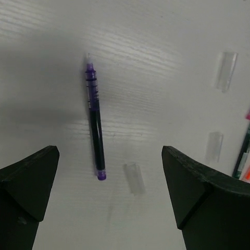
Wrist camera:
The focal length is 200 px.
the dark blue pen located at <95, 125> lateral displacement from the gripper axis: 0.014 m left
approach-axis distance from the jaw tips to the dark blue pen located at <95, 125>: 0.037 m
